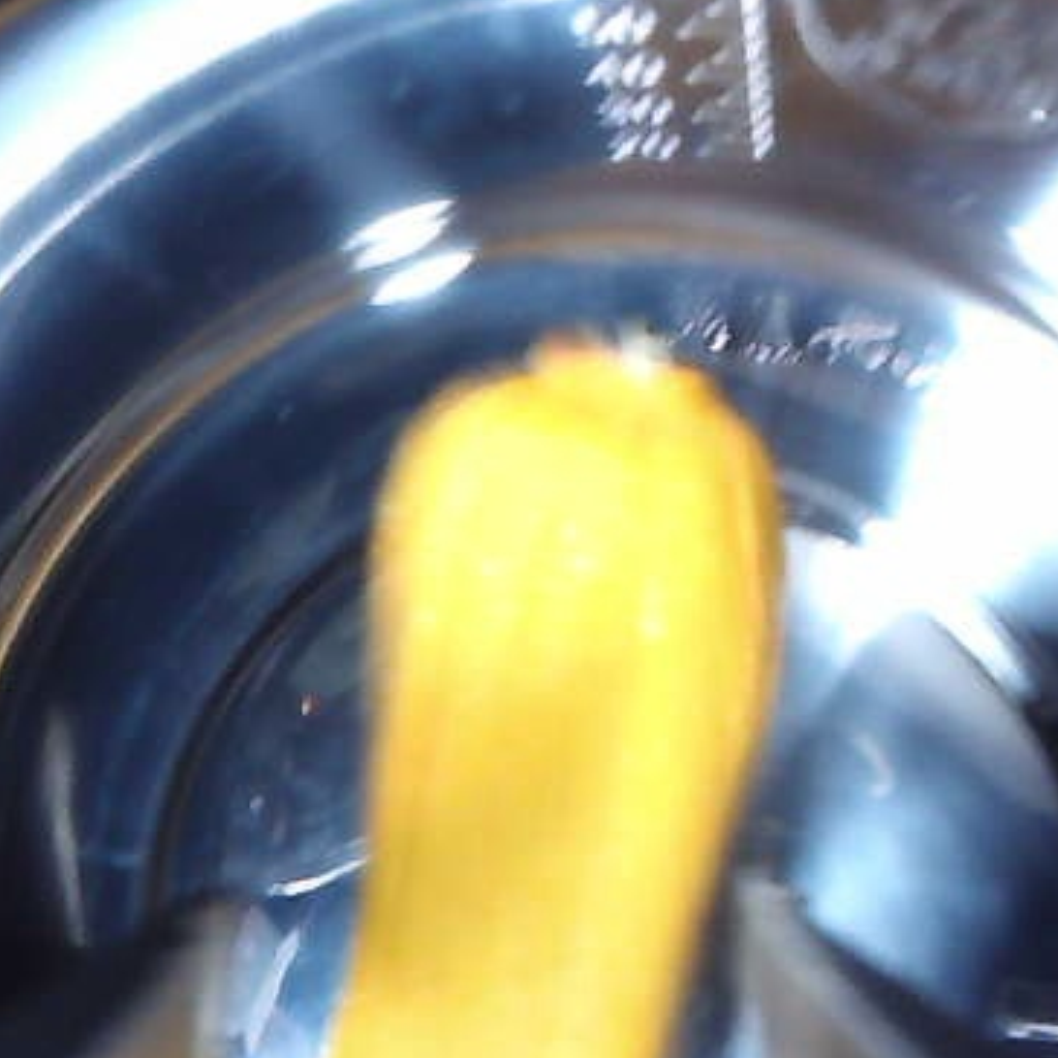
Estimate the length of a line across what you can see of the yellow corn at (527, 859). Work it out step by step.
Actual size ~ 3.4 cm
Opposite edges: (368, 843), (718, 880)
Size in the image = sqrt((718 - 368)**2 + (880 - 843)**2) = 352 px
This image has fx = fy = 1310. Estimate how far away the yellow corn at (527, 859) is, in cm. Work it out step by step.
Distance from the camera = focal length * actual size / size in the image = 1310 * 3.4 / 352 = 12.7 cm
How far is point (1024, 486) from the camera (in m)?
0.148
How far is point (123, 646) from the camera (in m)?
0.174
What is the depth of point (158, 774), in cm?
17.9
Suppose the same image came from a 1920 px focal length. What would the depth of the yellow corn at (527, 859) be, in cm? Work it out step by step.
Distance from the camera = focal length * actual size / size in the image = 1920 * 3.4 / 352 = 18.5 cm
